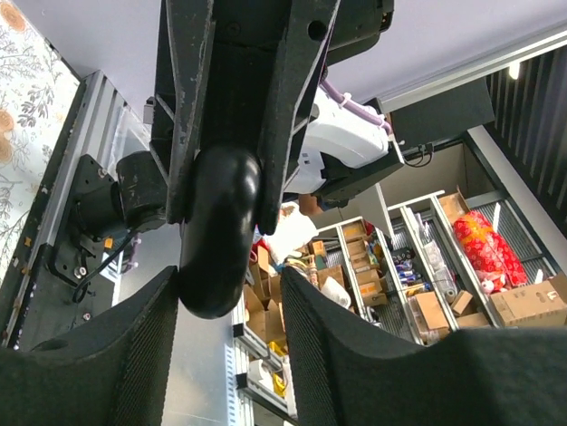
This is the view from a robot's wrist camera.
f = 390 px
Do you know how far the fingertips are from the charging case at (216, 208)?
Looks like 39 millimeters.
